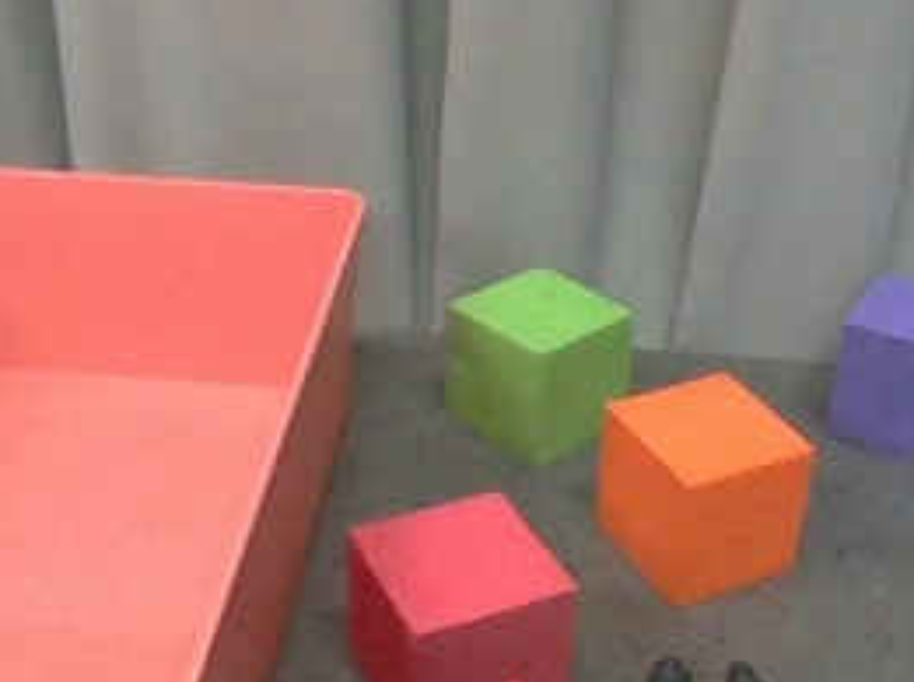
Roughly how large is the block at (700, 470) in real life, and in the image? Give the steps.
Real size ~ 8.5 cm
Opposite edges: (673, 386), (739, 586)
Apparent size = sqrt((739 - 673)**2 + (586 - 386)**2) = 211 px
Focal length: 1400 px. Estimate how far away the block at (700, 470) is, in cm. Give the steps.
Distance = focal length * real size / apparent size = 1400 * 8.5 / 211 = 56.4 cm
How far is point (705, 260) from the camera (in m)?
0.701
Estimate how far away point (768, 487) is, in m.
0.541
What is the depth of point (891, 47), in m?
0.636
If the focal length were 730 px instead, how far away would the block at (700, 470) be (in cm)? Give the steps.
Distance = focal length * real size / apparent size = 730 * 8.5 / 211 = 29.4 cm
